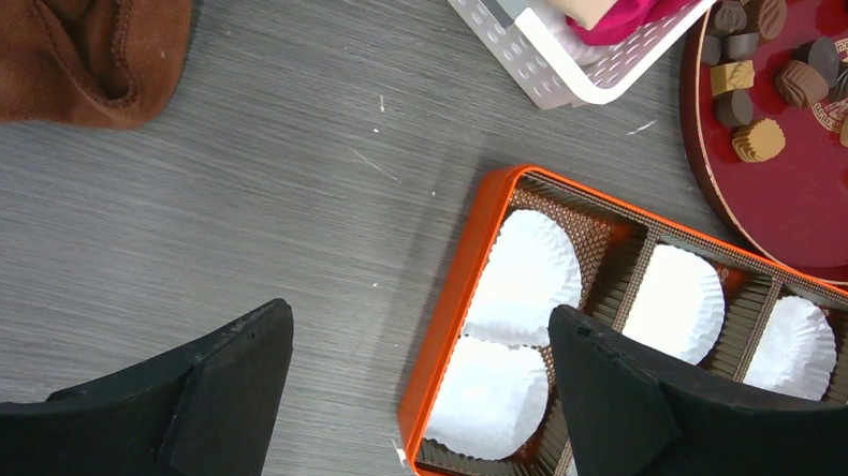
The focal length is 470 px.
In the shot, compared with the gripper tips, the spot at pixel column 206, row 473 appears lower.
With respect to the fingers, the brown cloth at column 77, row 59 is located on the left.
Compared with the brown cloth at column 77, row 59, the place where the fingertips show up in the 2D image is lower.
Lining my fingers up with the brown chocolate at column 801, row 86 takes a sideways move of 0.267 metres to the right.
